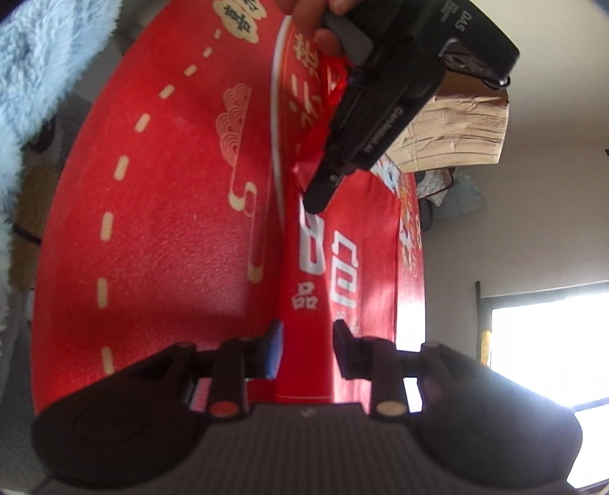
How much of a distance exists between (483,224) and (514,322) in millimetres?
545

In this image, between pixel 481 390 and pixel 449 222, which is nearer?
pixel 481 390

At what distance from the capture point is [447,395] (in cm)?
6.0

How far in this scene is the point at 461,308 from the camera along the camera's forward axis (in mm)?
1231

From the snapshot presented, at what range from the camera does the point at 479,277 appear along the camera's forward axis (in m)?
1.22

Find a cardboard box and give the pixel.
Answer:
[456, 126]

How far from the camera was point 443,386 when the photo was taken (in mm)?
65

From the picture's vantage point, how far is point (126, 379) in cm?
6.2

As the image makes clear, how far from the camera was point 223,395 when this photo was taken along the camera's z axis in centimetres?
6.3

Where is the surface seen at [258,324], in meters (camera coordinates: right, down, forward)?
(-0.026, 0.035, 0.151)

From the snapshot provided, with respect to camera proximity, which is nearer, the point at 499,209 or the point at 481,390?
the point at 481,390

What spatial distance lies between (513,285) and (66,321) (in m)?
1.54

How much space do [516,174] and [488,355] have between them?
0.97m

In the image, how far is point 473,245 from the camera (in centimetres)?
125.6

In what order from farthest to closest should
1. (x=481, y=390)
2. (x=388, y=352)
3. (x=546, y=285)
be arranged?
(x=546, y=285) > (x=388, y=352) > (x=481, y=390)

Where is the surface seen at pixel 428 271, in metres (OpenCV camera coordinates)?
(0.623, 0.056, 1.340)

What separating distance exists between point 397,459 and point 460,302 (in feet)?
4.66

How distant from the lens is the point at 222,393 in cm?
6.4
